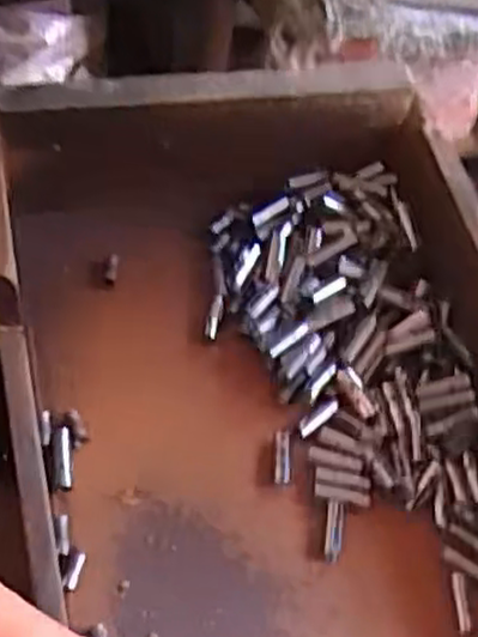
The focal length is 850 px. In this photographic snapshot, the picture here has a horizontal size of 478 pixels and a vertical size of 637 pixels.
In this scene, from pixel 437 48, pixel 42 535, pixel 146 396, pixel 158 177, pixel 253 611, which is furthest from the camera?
pixel 437 48

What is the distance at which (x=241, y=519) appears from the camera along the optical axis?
1.775 ft

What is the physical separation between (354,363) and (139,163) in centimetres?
21.3

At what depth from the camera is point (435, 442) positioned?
1.910ft

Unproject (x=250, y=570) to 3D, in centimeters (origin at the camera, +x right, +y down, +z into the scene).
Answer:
(0.8, 15.8, 52.3)

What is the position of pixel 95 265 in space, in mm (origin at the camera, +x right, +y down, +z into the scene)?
(-107, -38, 638)

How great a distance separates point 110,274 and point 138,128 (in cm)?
10.4

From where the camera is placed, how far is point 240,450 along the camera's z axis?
56.8 cm

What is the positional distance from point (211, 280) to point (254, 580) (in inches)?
8.96

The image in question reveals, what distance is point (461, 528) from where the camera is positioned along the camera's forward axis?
21.53 inches

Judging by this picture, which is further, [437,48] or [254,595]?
[437,48]

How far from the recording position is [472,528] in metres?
0.55

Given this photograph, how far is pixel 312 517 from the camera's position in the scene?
0.54 metres

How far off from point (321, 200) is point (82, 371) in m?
0.23

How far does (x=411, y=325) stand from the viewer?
616 mm

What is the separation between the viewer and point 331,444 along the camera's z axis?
1.884ft

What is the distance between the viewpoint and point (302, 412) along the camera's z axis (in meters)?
0.58

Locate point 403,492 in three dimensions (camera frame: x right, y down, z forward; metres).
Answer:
(0.106, 0.114, 0.551)

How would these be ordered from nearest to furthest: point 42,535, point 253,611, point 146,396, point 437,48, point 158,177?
point 42,535 → point 253,611 → point 146,396 → point 158,177 → point 437,48

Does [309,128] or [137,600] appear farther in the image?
[309,128]

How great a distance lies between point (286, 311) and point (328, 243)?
0.225 feet

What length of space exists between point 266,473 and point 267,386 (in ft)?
0.21

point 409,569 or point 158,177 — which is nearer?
point 409,569
